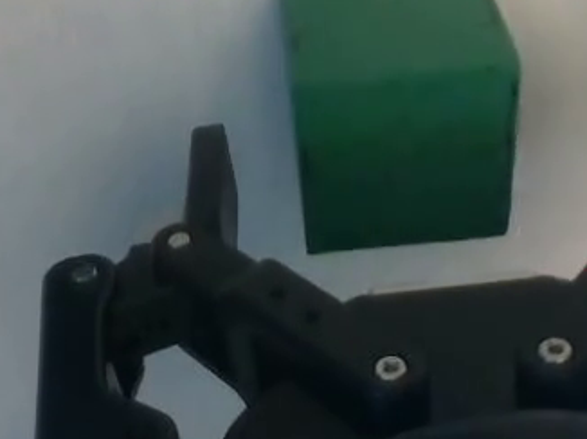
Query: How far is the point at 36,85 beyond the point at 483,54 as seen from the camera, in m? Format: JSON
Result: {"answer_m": 0.051}
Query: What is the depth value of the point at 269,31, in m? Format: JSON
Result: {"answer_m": 0.280}
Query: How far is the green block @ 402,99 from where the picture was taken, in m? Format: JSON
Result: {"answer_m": 0.234}
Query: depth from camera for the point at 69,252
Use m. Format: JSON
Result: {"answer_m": 0.320}
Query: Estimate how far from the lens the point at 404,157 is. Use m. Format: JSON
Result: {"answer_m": 0.243}
